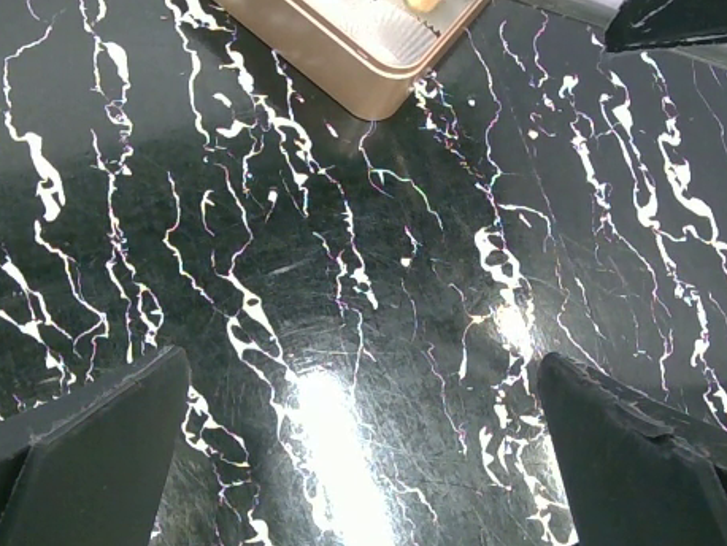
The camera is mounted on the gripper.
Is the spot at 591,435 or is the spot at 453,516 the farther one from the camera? The spot at 453,516.
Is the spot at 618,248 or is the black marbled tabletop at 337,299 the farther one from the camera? The spot at 618,248.
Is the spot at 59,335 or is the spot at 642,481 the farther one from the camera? The spot at 59,335.
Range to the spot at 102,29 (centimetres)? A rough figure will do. 37 centimeters.
